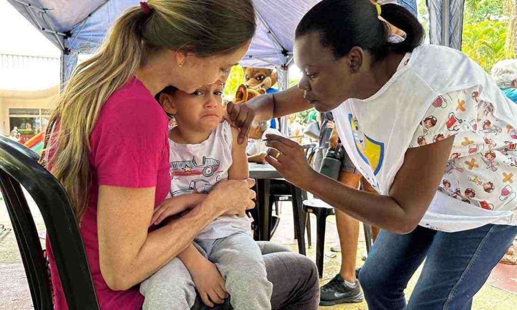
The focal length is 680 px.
Taking depth into account, the black water bottle at [332, 162] and point [191, 14] are 2.0 metres apart.
The 3D distance between point [440, 134] and point [504, 122] comes to 0.3 metres.
The photo places point [191, 14] at a depth of 2.1 metres.
Comparing point [504, 122] with the black water bottle at [332, 162], the object at greater depth is the black water bottle at [332, 162].
Point [397, 35] sits 2.5 metres from the camera.
Along the camera's viewing axis, point [440, 134] is 2.3 metres out.
